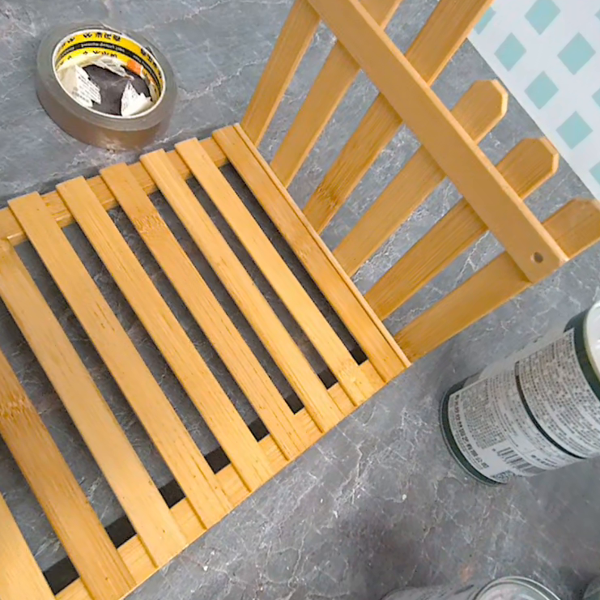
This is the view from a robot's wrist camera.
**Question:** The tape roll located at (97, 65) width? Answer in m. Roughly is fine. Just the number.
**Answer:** 0.10

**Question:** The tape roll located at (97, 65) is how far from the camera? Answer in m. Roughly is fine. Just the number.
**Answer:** 0.40

